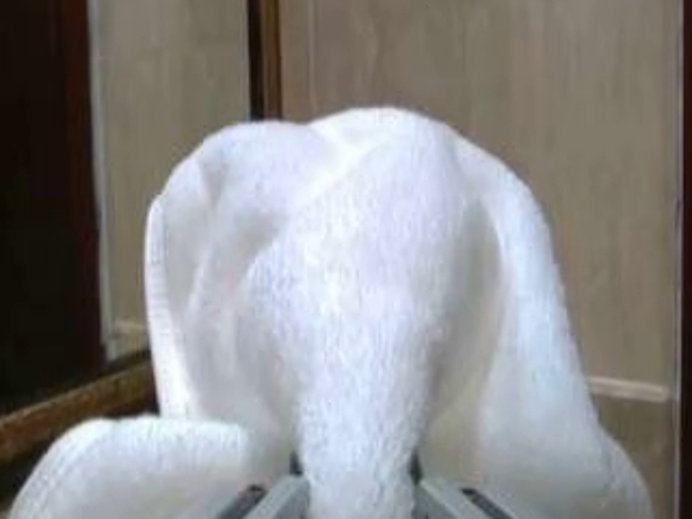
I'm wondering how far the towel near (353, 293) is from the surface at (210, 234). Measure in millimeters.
Approx. 73 millimeters
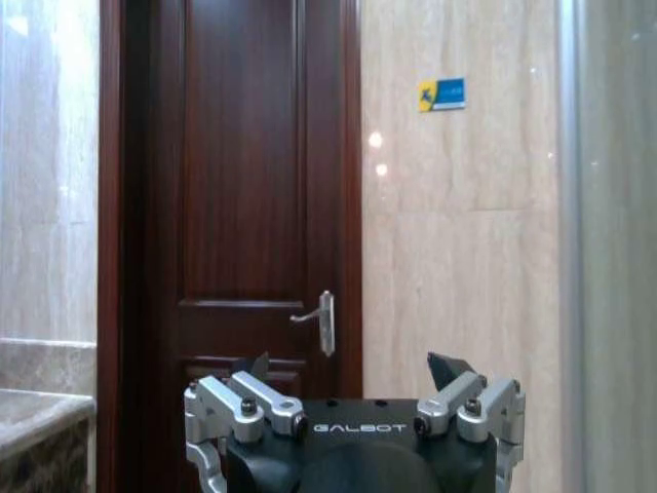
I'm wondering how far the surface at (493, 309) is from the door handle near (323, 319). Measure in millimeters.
Approx. 460 millimeters
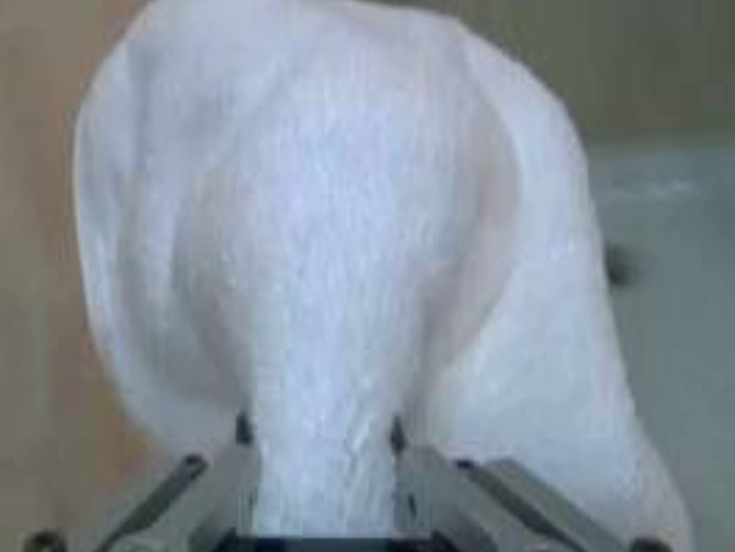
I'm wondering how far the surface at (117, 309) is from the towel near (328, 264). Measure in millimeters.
Approx. 71 millimeters
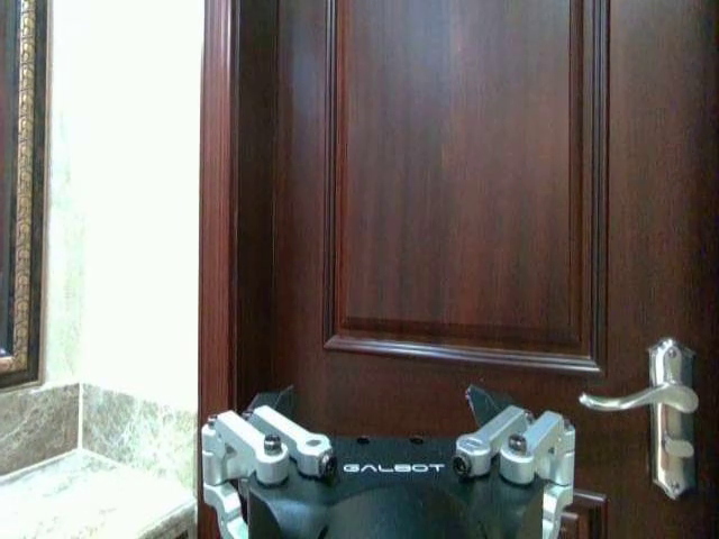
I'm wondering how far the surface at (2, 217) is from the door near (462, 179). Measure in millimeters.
Approx. 820 millimeters
